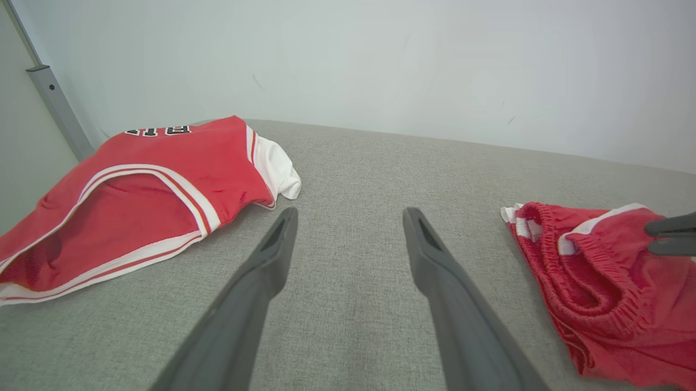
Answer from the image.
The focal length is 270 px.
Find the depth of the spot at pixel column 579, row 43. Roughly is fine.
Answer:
about 47cm
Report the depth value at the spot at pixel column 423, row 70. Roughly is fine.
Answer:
about 53cm
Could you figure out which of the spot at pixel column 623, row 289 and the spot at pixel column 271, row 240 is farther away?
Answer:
the spot at pixel column 623, row 289
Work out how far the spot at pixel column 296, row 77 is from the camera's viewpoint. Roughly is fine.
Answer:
about 56cm
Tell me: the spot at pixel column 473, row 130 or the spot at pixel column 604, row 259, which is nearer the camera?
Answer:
the spot at pixel column 604, row 259
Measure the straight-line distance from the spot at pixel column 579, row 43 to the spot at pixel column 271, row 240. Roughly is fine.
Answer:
about 67cm
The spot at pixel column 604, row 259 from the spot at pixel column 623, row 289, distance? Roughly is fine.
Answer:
about 3cm
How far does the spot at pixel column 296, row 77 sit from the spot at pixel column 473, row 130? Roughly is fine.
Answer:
about 40cm
